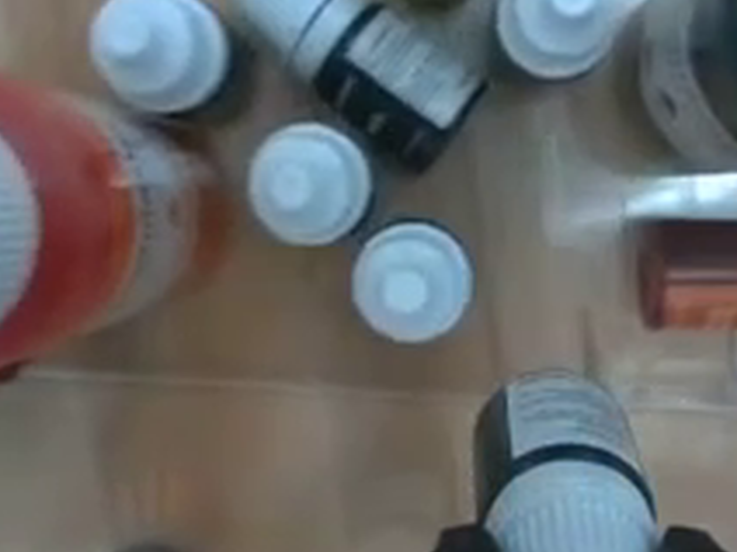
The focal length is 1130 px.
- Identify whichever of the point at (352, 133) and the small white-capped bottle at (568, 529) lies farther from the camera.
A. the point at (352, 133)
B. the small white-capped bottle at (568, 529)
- A.
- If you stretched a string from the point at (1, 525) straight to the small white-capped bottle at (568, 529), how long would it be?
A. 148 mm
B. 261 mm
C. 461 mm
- A.
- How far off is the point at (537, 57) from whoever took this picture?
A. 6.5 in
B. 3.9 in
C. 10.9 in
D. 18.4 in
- A.
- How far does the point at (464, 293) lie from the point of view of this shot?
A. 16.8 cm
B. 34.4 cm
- A.
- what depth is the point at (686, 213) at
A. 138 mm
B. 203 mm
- B.
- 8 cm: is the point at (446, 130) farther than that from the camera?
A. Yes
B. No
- A.
